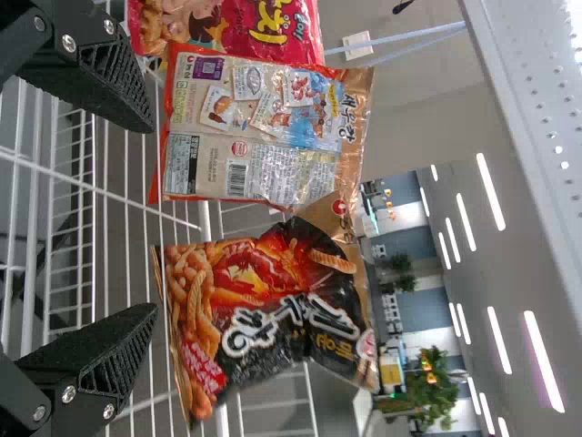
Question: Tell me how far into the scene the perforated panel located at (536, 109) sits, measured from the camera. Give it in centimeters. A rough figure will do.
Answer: roughly 35 centimeters

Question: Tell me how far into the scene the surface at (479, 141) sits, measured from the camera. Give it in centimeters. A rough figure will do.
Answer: roughly 185 centimeters

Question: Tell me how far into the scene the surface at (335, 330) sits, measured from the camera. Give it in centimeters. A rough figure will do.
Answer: roughly 29 centimeters

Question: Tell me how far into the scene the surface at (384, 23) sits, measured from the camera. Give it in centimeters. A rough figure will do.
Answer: roughly 156 centimeters

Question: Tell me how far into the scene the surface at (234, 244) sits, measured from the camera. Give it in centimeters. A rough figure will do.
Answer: roughly 32 centimeters

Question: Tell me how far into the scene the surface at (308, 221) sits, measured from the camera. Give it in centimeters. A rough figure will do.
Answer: roughly 31 centimeters

